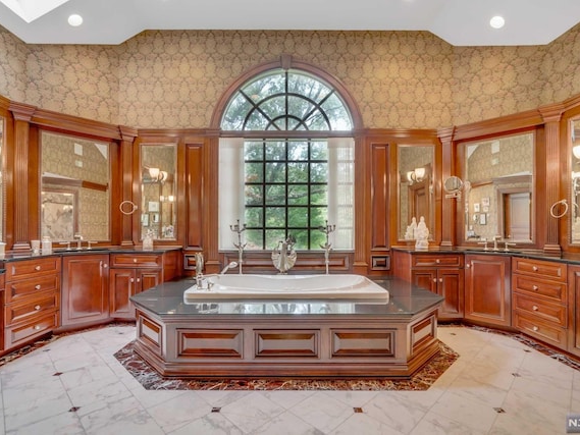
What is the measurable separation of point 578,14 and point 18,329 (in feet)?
21.2

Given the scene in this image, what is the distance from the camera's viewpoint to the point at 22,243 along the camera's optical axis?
3332 millimetres

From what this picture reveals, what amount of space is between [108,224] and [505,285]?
4.90 m

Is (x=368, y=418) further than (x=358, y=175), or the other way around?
(x=358, y=175)

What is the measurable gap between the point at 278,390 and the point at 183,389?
26.6 inches

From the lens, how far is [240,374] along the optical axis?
2.25 m

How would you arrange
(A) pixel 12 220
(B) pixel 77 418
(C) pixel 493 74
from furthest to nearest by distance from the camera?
(C) pixel 493 74, (A) pixel 12 220, (B) pixel 77 418

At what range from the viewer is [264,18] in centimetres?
384

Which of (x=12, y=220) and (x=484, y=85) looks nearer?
(x=12, y=220)

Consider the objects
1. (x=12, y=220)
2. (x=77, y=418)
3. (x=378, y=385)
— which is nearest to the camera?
(x=77, y=418)

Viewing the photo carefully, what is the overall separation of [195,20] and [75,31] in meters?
1.40

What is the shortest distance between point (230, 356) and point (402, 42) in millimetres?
4389

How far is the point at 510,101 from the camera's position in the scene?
3.83 metres

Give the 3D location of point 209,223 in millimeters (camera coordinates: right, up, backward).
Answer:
(-1089, -82, -4042)

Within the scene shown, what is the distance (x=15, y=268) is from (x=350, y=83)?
4.31 m

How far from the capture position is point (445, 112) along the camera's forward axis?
4.13m

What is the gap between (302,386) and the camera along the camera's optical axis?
2.17 meters

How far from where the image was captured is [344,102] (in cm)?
412

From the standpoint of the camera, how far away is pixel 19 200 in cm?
333

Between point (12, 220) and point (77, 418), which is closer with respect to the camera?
point (77, 418)

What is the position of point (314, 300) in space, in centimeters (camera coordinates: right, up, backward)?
(22, -73, -266)

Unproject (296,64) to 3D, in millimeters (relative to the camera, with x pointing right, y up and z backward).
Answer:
(83, 2078, -4071)

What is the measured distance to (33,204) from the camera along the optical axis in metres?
3.48
